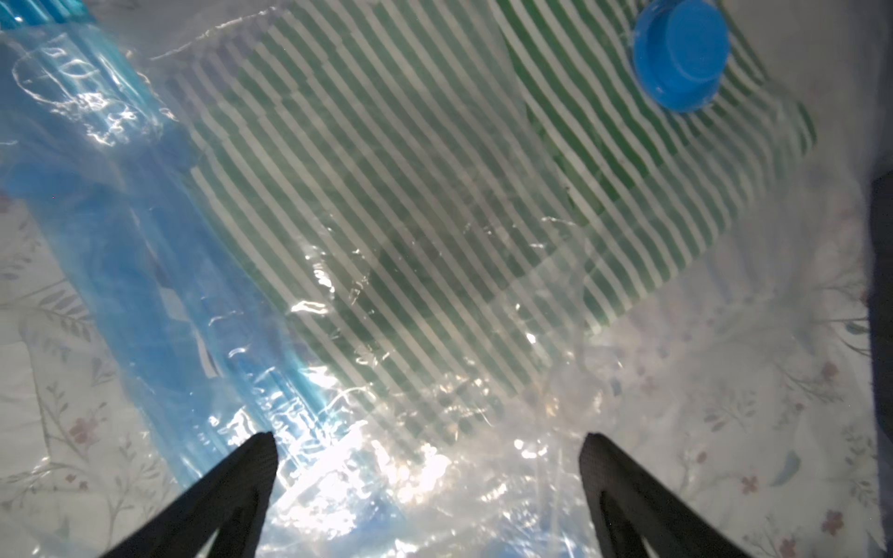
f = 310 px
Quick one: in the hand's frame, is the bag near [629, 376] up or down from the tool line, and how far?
Move 5 centimetres down.

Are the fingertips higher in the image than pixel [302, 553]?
Yes.

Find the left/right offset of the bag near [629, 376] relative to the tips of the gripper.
My estimate is 12 centimetres to the right.

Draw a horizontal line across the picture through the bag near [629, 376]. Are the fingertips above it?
No.

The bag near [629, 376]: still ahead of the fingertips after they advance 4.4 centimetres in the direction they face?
yes

